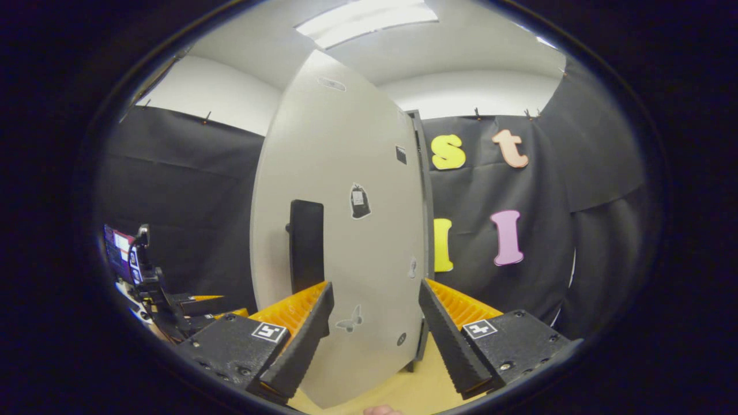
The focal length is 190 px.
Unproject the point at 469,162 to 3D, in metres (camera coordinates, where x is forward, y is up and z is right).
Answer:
(0.827, 0.292, 0.511)

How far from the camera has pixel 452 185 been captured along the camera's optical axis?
848 millimetres

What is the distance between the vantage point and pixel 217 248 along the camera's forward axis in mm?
524

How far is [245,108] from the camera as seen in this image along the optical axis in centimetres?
113.8

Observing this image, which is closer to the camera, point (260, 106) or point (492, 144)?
point (492, 144)

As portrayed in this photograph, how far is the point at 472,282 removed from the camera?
697 mm

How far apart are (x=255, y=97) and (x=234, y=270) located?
173.1 centimetres

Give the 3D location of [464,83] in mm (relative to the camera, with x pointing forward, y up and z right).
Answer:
(1051, 1244, 805)

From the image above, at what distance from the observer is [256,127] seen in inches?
46.81

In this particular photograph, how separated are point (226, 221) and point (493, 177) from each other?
1198 millimetres

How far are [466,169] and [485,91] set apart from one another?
37.06 inches

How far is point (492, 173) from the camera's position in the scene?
29.79 inches

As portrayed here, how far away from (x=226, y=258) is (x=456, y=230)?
1.008 meters

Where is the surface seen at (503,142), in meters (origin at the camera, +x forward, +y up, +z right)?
(0.748, 0.434, 0.726)

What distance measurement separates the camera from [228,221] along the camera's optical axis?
1.808 feet

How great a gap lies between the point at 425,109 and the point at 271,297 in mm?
1445

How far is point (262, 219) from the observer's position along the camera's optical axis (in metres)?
0.146

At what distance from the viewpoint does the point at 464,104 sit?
0.967m

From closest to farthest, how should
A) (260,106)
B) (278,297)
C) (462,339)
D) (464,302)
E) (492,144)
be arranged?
(462,339)
(464,302)
(278,297)
(492,144)
(260,106)

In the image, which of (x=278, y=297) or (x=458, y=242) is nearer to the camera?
(x=278, y=297)

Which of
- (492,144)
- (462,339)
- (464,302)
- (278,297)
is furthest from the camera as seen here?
(492,144)

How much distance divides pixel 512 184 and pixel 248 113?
2.031 meters

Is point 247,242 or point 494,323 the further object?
point 247,242
